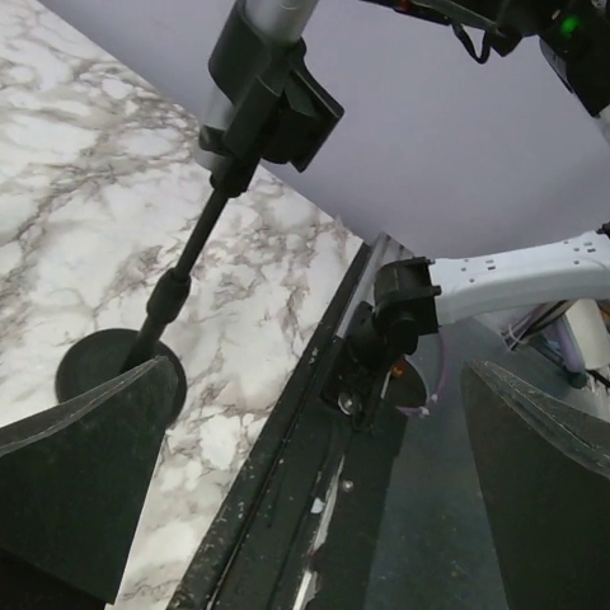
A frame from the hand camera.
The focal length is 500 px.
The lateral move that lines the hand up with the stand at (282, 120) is 22mm left.
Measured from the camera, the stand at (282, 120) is 243mm away.
